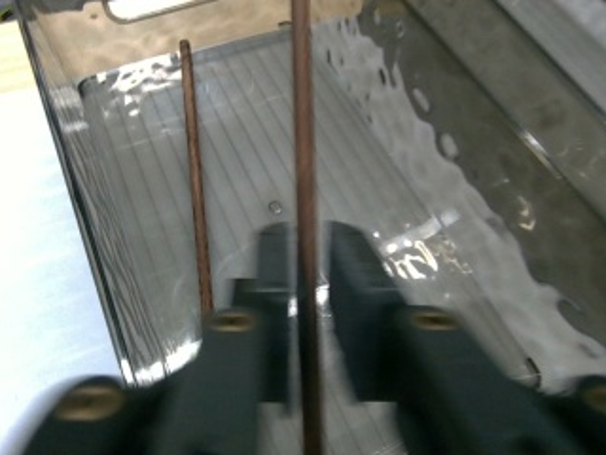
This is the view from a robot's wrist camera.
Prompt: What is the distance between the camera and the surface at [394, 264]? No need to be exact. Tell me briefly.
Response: Approximately 8 inches.

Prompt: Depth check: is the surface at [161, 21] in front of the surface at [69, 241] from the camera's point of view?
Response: No

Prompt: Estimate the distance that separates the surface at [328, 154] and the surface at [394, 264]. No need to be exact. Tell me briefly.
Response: Straight line: 3 inches.

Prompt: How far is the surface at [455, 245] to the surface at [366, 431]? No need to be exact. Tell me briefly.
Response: Looks like 4 inches.

